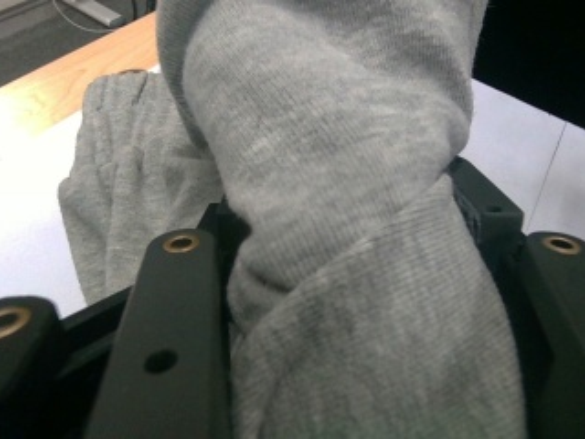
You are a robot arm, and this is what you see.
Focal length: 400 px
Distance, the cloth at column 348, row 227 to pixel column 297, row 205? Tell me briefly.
Straight line: 1.0 cm.
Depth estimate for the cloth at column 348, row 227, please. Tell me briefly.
6.7 cm from the camera.
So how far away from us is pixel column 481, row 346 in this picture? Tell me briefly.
Depth: 6.4 cm.
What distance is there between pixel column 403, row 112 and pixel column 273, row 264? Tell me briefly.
About 4.0 cm, straight-line.
